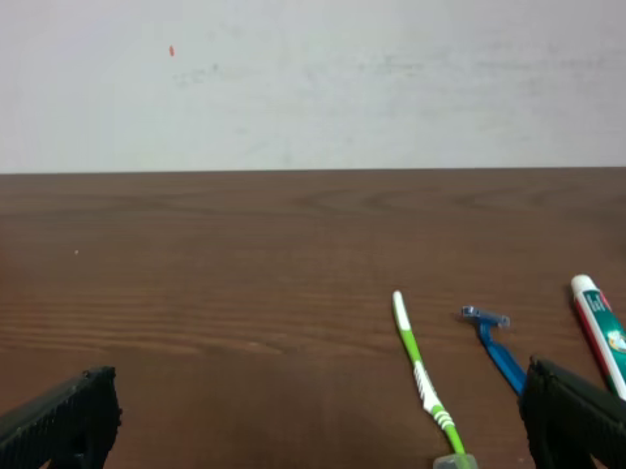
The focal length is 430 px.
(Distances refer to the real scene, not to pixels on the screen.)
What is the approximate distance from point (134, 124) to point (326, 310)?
0.407 meters

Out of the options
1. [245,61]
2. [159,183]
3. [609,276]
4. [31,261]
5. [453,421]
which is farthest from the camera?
[159,183]

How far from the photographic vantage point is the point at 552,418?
8.3 centimetres

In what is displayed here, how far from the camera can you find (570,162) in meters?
0.605

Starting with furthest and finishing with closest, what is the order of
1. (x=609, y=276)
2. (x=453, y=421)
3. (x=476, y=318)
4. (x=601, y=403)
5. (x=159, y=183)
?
1. (x=159, y=183)
2. (x=609, y=276)
3. (x=476, y=318)
4. (x=453, y=421)
5. (x=601, y=403)

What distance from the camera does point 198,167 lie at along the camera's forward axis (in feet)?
2.032

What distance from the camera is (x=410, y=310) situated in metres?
0.359

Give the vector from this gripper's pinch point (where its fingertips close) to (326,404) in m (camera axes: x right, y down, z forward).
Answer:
(0.011, 0.079, 0.186)

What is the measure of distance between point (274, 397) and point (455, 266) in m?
0.221

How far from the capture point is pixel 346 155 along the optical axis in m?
0.606

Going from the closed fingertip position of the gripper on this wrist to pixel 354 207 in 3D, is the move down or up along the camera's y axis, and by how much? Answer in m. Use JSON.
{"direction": "up", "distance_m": 0.067}

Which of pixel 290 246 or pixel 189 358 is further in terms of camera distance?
pixel 290 246

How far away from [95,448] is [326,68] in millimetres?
527

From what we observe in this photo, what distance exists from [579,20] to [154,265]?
567 mm

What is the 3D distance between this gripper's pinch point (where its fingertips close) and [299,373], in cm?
21.9

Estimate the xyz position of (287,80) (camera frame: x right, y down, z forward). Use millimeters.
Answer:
(-33, -201, 550)

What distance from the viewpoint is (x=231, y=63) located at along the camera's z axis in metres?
0.540

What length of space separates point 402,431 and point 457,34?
46.5 cm

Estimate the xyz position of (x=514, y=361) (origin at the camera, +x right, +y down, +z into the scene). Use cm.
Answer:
(14.3, 9.0, 30.0)

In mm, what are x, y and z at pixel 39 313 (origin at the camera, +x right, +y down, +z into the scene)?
(-239, 69, 366)

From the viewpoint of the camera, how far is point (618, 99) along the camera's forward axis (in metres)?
0.556

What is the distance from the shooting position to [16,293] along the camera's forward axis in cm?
39.2

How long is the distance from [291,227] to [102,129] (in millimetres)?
324

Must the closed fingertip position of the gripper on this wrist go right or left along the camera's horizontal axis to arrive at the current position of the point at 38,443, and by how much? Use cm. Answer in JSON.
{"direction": "left", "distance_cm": 4.4}

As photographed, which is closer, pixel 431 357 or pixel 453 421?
pixel 453 421

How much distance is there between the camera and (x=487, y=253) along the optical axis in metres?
0.429
